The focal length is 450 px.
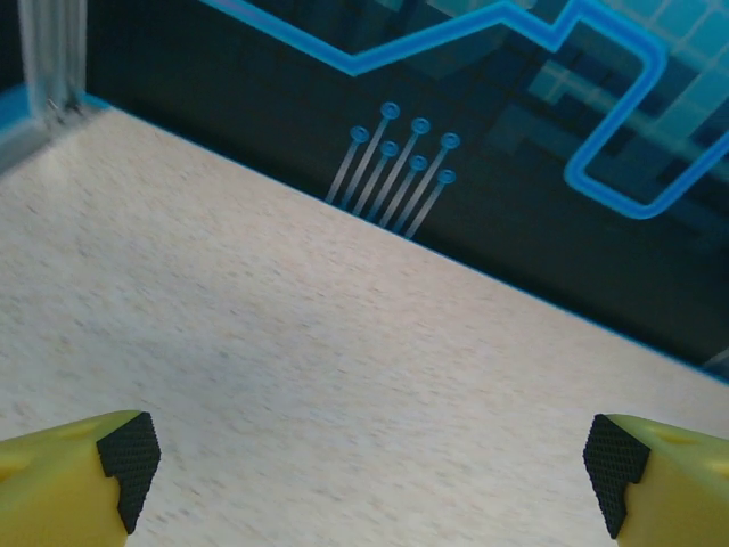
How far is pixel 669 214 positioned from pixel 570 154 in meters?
0.150

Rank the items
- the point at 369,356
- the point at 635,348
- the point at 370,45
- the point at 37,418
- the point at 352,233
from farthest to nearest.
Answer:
the point at 635,348 > the point at 352,233 > the point at 370,45 > the point at 369,356 > the point at 37,418

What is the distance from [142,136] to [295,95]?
170mm

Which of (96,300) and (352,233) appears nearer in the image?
(96,300)

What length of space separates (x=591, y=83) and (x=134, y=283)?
0.460 metres

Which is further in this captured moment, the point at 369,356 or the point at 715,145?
the point at 715,145

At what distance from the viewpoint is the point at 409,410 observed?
1.220ft

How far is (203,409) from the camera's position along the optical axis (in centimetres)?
29.9

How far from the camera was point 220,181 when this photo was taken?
0.475m

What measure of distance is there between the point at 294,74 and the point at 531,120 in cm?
25.5

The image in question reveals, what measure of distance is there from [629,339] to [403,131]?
0.458 metres

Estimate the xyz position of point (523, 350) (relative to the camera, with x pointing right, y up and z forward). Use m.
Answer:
(0.177, -0.086, 0.493)

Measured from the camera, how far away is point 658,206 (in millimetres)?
512

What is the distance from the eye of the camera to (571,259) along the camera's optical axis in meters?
0.572

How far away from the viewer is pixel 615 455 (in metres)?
0.085

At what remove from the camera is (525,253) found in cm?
57.5

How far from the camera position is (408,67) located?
44.8 cm

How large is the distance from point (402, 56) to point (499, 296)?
29.7cm

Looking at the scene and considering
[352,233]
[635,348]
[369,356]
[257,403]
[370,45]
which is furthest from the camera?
[635,348]

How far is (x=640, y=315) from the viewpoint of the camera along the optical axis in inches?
24.34

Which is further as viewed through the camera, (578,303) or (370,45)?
(578,303)

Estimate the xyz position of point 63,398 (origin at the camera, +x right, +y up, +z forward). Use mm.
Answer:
(-184, -77, 268)

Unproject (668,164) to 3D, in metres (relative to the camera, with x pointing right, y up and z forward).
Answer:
(0.332, 0.118, 0.479)
